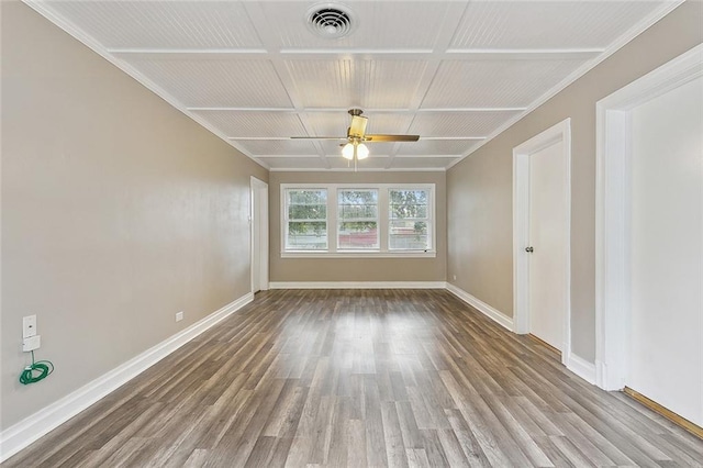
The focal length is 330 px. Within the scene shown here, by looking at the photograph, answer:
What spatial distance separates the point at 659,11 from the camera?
2.04 m

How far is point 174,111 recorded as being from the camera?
137 inches

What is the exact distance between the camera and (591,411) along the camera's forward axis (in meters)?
2.24

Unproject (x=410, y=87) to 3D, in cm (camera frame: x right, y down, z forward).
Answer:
(55, -138, 310)

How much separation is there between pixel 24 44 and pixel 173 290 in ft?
7.48

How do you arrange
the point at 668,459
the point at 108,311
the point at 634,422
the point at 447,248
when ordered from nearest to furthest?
the point at 668,459 < the point at 634,422 < the point at 108,311 < the point at 447,248

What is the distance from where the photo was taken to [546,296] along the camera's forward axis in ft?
11.8

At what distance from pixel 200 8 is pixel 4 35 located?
1049 millimetres

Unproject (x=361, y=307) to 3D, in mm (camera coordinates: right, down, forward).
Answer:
(172, 1202, 5406)

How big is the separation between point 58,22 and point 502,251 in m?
4.81

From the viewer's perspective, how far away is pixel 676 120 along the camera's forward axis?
214 centimetres

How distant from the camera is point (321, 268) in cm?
716

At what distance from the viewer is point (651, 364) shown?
231cm

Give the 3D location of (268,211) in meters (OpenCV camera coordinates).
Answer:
(-1.78, -0.48, 7.06)

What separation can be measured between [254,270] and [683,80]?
6.37 meters

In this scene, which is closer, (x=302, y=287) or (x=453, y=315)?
(x=453, y=315)

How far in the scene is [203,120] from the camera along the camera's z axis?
4047mm

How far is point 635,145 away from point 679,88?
445 mm

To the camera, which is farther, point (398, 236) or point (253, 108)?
point (398, 236)

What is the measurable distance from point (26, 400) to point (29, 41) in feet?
6.94

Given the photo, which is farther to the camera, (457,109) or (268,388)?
(457,109)

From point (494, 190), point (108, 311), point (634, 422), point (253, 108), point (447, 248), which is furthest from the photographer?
point (447, 248)

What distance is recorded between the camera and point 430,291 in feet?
22.1
